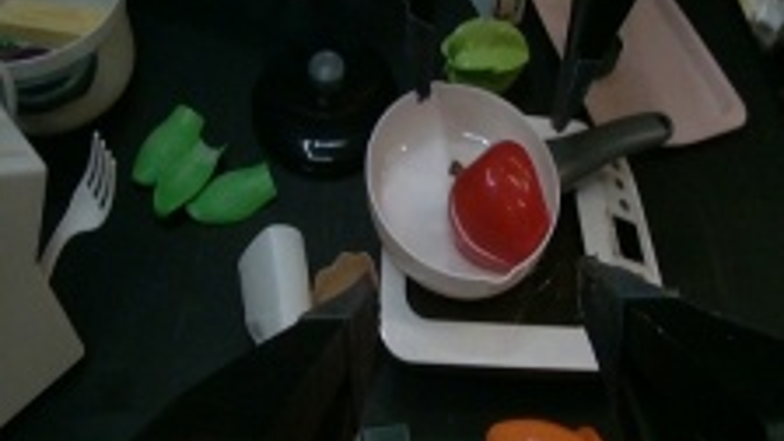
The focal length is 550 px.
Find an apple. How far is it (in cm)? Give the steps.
Position in the image: (498, 201)
Edge pixels: (452, 223), (545, 192)
Span in pixels = sqrt((545 - 452)^2 + (223 - 192)^2) = 98 px
True span: about 5.3 cm
Distance from the camera = focal length * true span / span in pixels = 550 * 5.3 / 98 = 29.7 cm
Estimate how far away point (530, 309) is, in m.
0.310
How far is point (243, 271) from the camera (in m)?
0.308
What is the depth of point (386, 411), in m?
0.303
